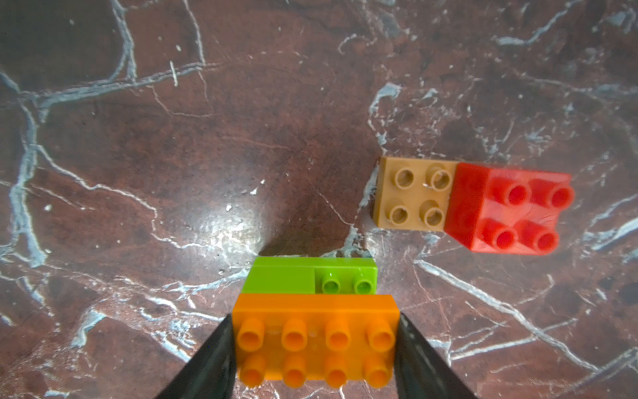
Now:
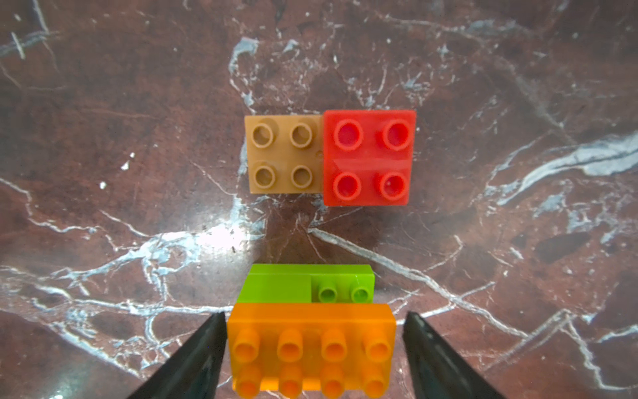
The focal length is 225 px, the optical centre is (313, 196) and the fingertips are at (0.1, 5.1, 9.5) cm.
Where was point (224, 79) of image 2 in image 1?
[362, 119]
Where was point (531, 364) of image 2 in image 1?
[596, 395]
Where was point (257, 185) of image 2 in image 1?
[391, 222]
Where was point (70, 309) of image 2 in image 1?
[175, 320]
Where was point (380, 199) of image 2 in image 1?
[530, 251]
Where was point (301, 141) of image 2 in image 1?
[440, 186]
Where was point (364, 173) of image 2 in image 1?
[520, 228]
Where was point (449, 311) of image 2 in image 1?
[530, 342]
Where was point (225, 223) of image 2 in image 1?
[338, 250]
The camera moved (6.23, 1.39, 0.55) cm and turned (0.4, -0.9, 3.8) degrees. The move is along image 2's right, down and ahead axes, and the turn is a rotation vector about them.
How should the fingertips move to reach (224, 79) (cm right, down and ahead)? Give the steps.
Same point in image 1: (362, 119)
Lens distortion: small
Without the rotation = (362, 119) rotated by (-0.4, 0.9, -3.8) degrees = (360, 117)
Parallax in x = 360 - 224 = 136 px
Pixels from centre = 360 - 313 = 47 px
Depth = (focal length × move right - pixels from centre × move ahead) / parallax = (225 × 6.23 - 47 × 0.55) / 136 = (1401.75 - 25.85) / 136 = 1375.9 / 136 = 10.1 cm
Right of the camera ≈ -4.0 cm
Down from the camera ≈ -4.9 cm
From the fingertips = (right, down, depth) - fingertips = (-4.0, -4.9, 10.1) - (0.1, 5.1, 9.5) = (-4.1, -10.0, 0.6) cm
Would the fingertips close on that exact spot? no
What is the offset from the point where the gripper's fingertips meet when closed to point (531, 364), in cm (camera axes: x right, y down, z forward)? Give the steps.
Same point in image 1: (596, 395)
Lens distortion: small
Without the rotation = (596, 395) rotated by (-0.4, 0.9, -3.8) degrees = (620, 382)
Parallax in x = 620 - 531 = 89 px
Pixels from centre = 620 - 313 = 307 px
Depth = (focal length × move right - pixels from centre × move ahead) / parallax = (225 × 6.23 - 307 × 0.55) / 89 = (1401.75 - 168.85) / 89 = 1232.9 / 89 = 13.9 cm
Right of the camera ≈ 13.6 cm
Down from the camera ≈ 9.8 cm
From the fingertips = (right, down, depth) - fingertips = (13.6, 9.8, 13.9) - (0.1, 5.1, 9.5) = (13.5, 4.7, 4.4) cm
Would the fingertips close on that exact spot? no
